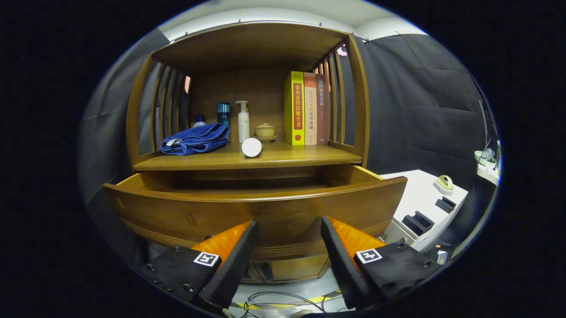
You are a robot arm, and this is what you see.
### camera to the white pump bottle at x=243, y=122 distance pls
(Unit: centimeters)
about 52.7 centimeters

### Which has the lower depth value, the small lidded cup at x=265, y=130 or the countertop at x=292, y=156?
the countertop

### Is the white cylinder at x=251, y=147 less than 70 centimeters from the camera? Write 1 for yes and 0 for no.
1

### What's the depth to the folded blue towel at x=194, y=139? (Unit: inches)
about 13.1 inches

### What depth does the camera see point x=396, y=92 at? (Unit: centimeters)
about 76.0 centimeters

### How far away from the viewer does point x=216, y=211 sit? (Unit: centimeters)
about 13.0 centimeters

